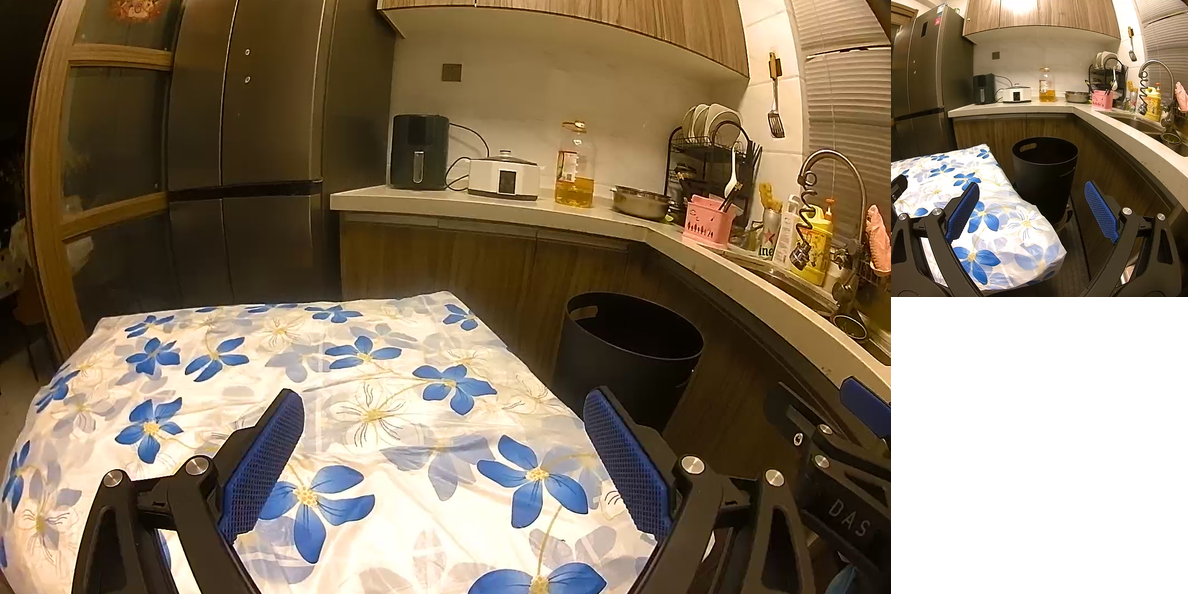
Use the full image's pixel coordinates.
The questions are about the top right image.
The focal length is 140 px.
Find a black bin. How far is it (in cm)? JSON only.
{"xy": [1045, 169], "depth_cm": 37.1}
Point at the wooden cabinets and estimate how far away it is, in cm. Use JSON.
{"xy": [1011, 133], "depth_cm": 104.5}
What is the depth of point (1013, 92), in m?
1.147
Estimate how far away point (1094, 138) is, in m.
0.641
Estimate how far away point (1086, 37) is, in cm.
105.0
